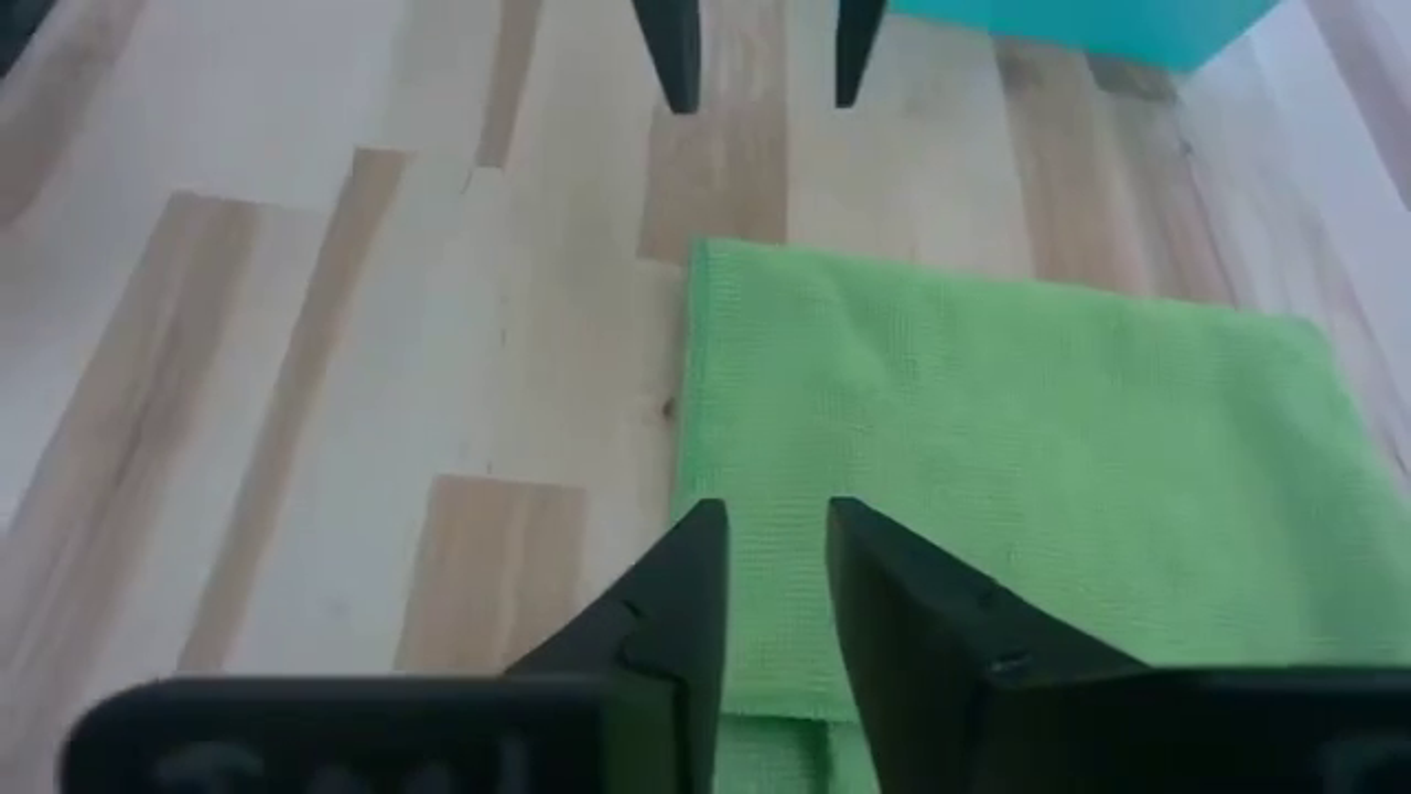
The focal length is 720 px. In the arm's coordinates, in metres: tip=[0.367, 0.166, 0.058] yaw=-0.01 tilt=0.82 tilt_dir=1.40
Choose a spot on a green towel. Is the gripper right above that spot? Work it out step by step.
Green towel: at (1110, 440)
Going straight down, the gripper lands at: (697, 603)
Gap right in the image ~ 0.124 m
Gap up in the image ~ 0.051 m
Image right, in the arm's axes = (cos(yaw), sin(yaw)) = (cos(-0.01), sin(-0.01)) = (1.000, -0.010)
Image up, in the arm's axes = (-sin(yaw), cos(yaw)) = (0.010, 1.000)
Move = gap right * image right + gap up * image up = 0.124 * (1.000, -0.010) + 0.051 * (0.010, 1.000) = (0.125, 0.050) m
Target = tip + move = (0.367, 0.166) + (0.125, 0.050) = (0.492, 0.216) m
Length of the move = sqrt(0.125**2 + 0.050**2) = 0.135 m
Lined up (within 0.02 m)? 0.135 >= 0.02, so no
